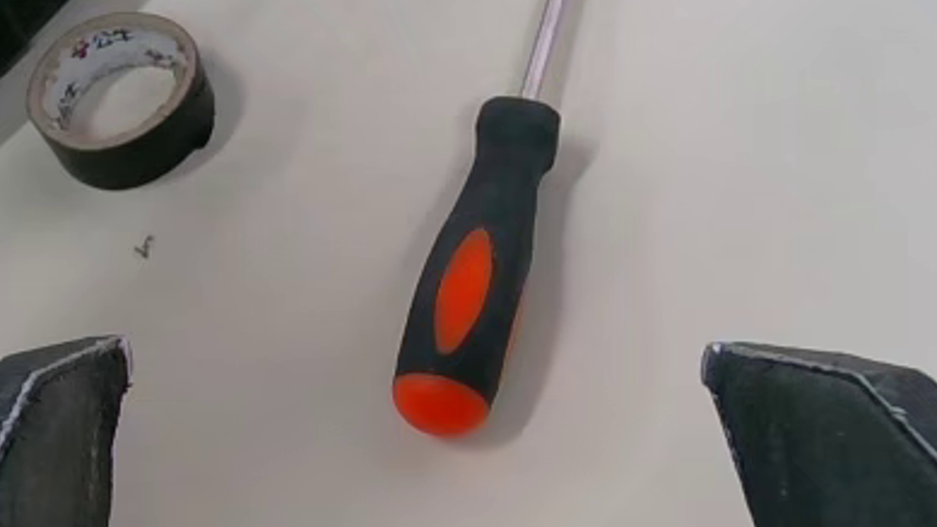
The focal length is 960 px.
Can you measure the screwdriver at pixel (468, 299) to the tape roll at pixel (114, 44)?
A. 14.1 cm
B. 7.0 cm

A. 14.1 cm

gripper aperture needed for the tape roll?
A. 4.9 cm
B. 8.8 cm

A. 4.9 cm

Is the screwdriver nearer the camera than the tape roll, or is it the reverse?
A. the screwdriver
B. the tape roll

A. the screwdriver

